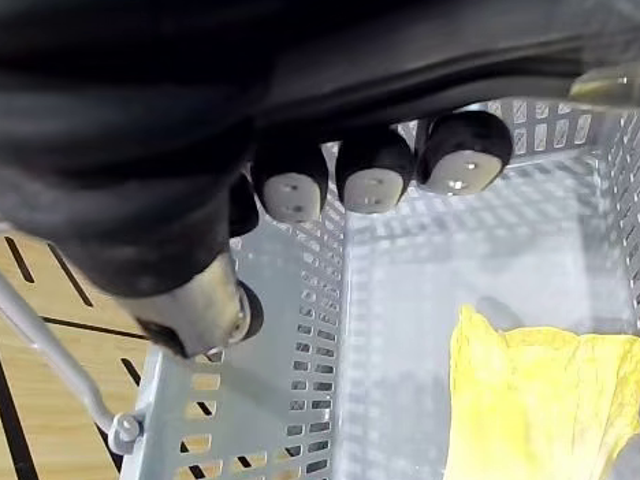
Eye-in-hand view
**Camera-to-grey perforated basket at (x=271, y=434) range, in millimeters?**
263 mm

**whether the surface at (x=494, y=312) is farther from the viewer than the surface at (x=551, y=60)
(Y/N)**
Y

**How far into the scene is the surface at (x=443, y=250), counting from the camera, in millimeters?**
341 mm

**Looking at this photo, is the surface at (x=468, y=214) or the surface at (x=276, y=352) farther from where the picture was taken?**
the surface at (x=468, y=214)

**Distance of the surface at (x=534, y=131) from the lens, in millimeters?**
310 mm

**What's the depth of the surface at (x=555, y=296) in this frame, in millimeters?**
299 mm

